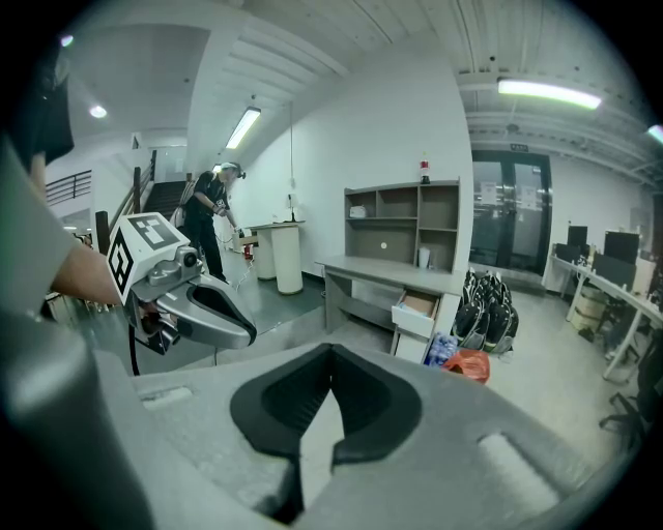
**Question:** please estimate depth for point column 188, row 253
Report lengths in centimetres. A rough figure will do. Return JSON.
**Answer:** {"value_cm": 14}

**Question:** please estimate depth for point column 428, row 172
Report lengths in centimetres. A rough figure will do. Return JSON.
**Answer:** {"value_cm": 86}

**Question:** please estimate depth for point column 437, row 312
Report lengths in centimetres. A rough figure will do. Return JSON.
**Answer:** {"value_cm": 72}

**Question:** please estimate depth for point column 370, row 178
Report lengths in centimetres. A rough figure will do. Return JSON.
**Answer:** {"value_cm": 122}

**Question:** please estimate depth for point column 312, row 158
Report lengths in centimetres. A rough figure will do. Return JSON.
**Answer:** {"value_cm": 162}

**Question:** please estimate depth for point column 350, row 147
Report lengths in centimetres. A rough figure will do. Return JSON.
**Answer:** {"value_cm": 127}

